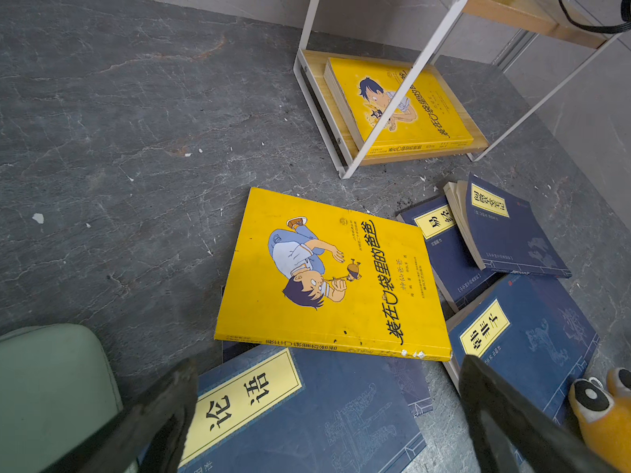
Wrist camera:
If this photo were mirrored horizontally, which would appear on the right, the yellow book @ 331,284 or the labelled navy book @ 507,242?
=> the yellow book
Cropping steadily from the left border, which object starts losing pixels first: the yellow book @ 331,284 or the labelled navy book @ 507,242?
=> the yellow book
